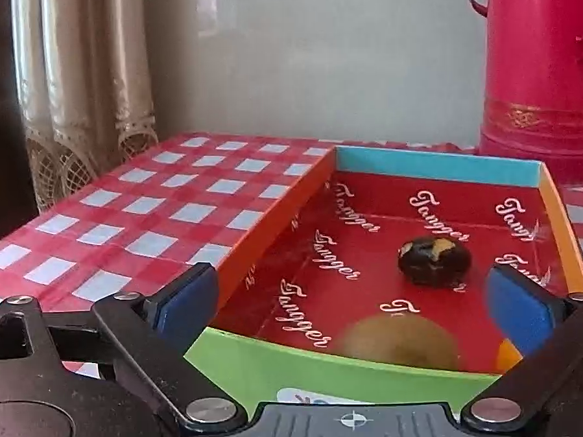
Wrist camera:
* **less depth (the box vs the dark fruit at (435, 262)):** dark fruit
